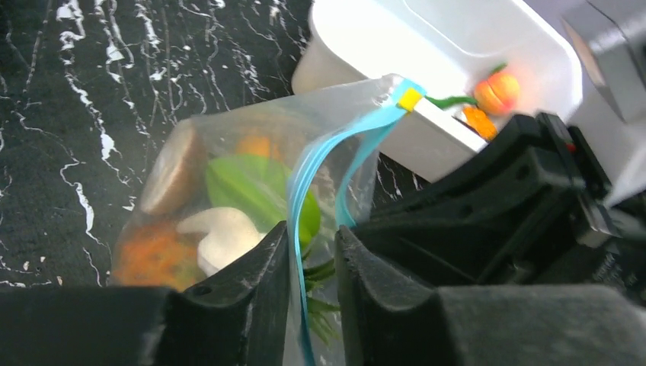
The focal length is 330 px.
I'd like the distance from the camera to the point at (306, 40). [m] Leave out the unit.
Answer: 0.486
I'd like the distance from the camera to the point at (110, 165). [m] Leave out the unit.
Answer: 0.330
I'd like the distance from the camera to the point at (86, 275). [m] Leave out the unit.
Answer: 0.298
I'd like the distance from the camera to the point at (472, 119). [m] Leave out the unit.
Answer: 0.573
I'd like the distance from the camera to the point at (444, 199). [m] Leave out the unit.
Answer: 0.183
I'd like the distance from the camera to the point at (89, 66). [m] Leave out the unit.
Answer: 0.346
